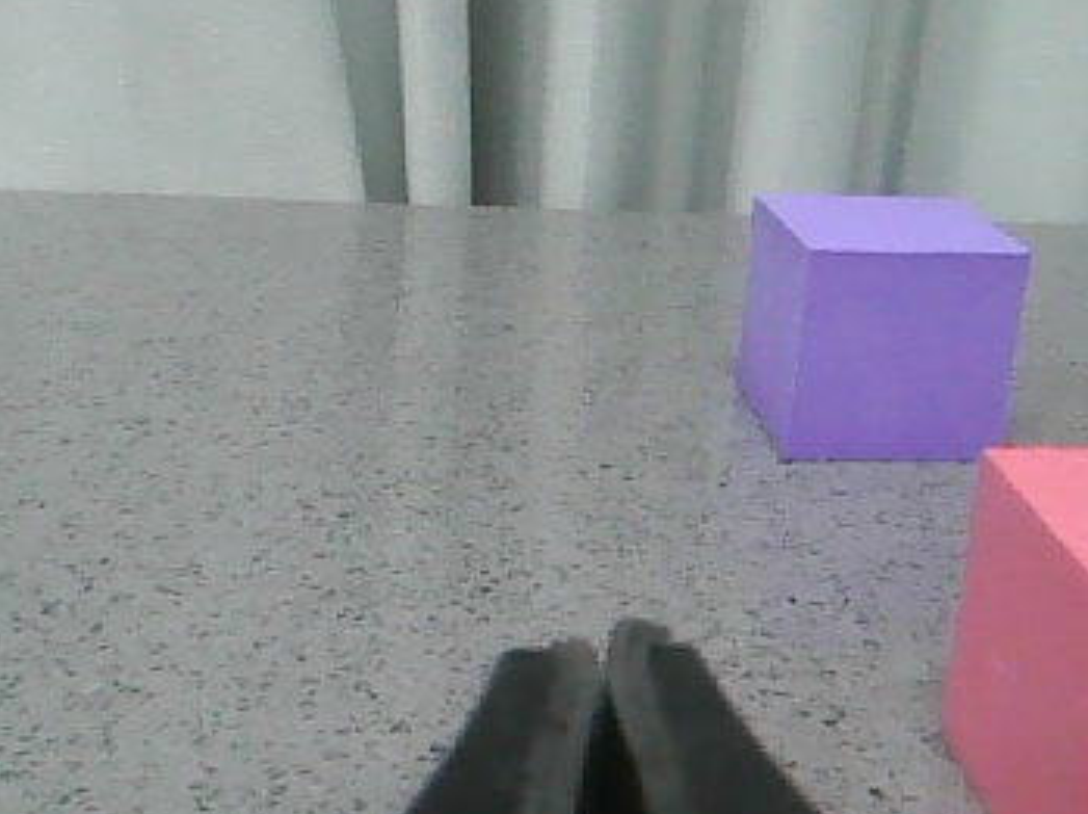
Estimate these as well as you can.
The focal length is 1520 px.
Depth to the purple cube at (880, 297), please.
Answer: 39.8 cm.
How wide is the purple cube at (880, 297), for grasping purposes?
Answer: 7.7 cm.
